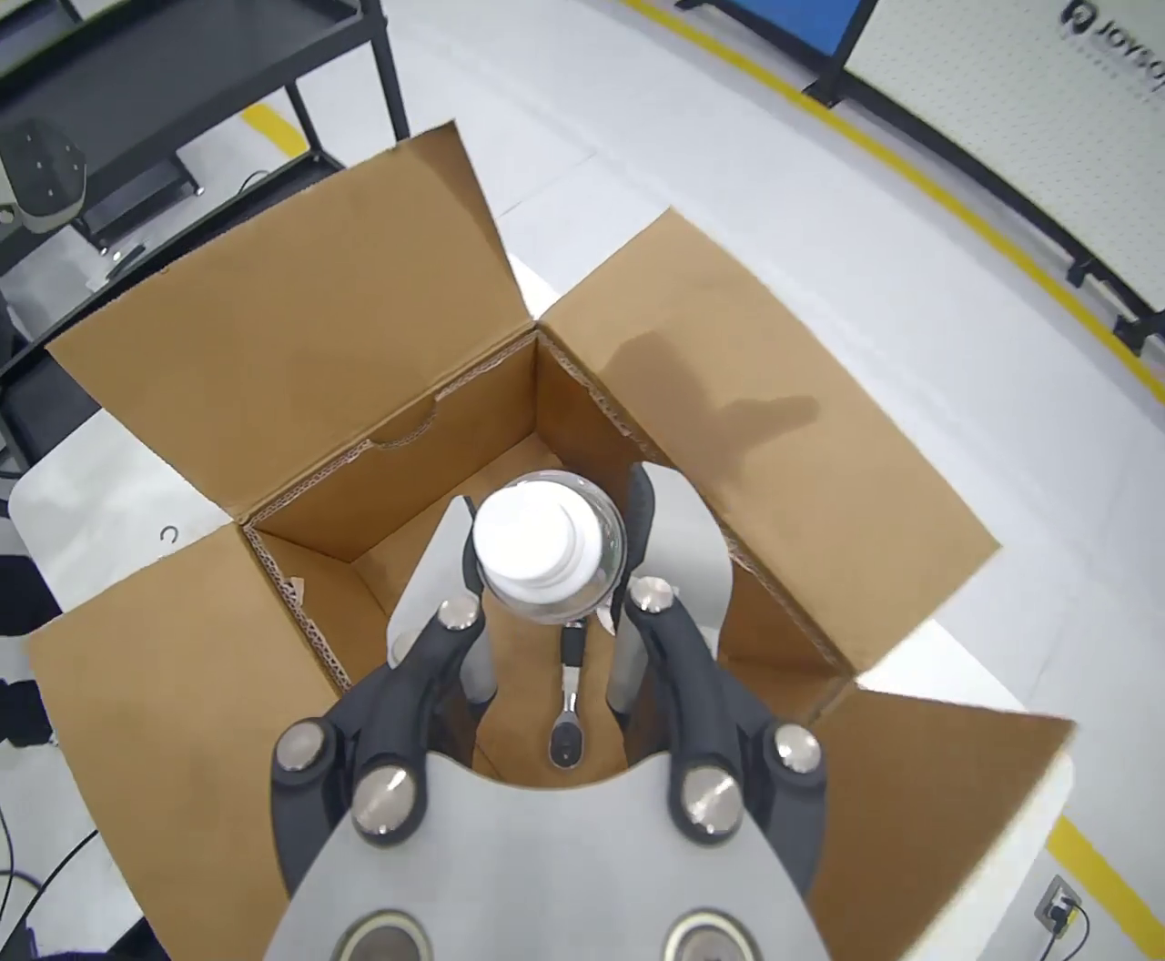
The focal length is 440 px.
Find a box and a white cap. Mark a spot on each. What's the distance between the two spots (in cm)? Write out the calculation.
Box: at (346, 365), depth: about 24.6 cm
White cap: at (535, 531), depth: about 9.7 cm
Gap across the image: about 14.2 cm
Depth gap = 24.6 - 9.7 = 14.9 cm
Distance = sqrt(gap across the image^2 + depth gap^2) = sqrt(14.2^2 + 14.9^2) = 20.6 cm
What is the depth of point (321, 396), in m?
0.25
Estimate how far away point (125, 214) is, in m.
1.09
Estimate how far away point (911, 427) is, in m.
1.25
